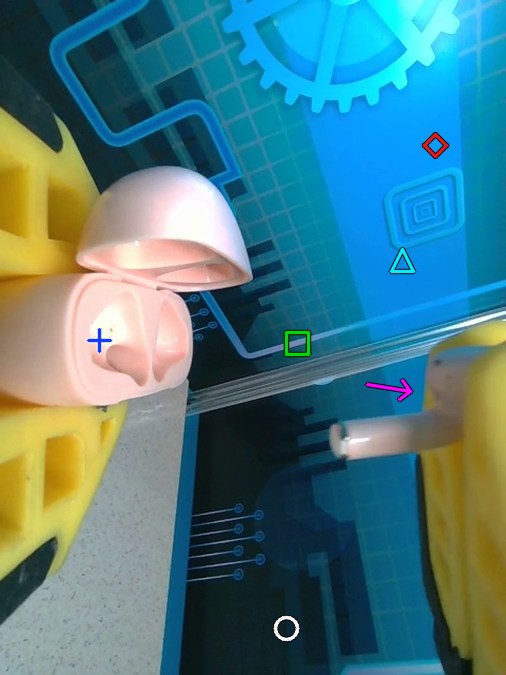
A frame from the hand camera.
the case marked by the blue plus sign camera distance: 2.7in
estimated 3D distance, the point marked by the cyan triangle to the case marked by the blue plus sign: 27.8in
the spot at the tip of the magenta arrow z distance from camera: 30.5in
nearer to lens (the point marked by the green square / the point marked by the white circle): the point marked by the white circle
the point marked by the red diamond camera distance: 22.3in
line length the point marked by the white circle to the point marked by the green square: 18.9in
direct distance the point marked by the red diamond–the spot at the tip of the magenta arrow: 16.7in
